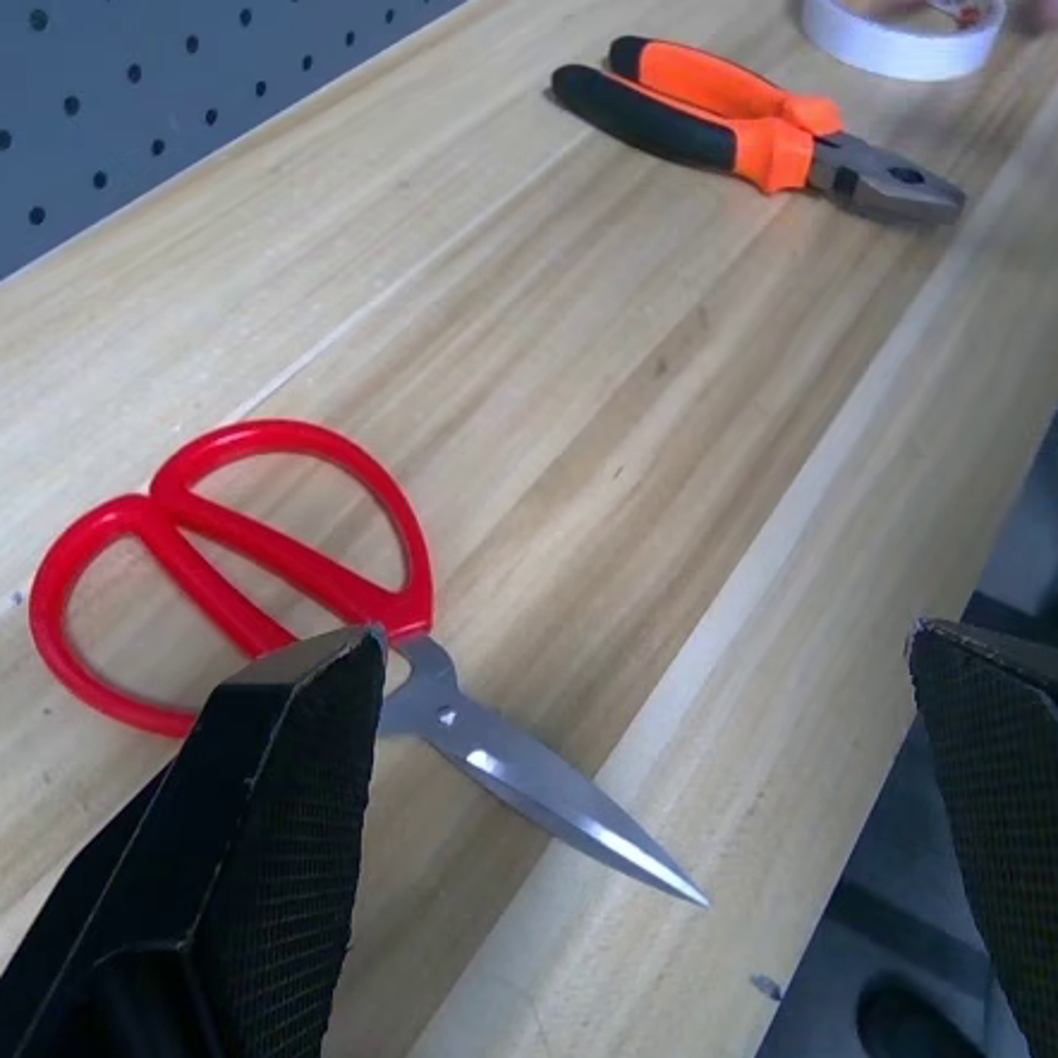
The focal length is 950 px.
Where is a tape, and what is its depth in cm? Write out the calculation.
Pixel: (884, 49)
Edges: (812, 38), (994, 38)
Apparent size = 994 - 812 = 182 px
Actual size: about 7.4 cm
Distance = focal length * actual size / apparent size = 950 * 7.4 / 182 = 38.6 cm
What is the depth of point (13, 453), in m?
0.248
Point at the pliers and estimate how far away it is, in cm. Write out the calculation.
Pixel: (671, 101)
Edges: (566, 65), (963, 198)
Apparent size = sqrt((963 - 566)^2 + (198 - 65)^2) = 419 px
Actual size: about 15.0 cm
Distance = focal length * actual size / apparent size = 950 * 15.0 / 419 = 34.0 cm
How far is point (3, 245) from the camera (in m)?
0.299
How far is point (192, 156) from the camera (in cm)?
34.3
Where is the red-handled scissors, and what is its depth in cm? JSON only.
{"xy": [427, 707], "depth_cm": 20.7}
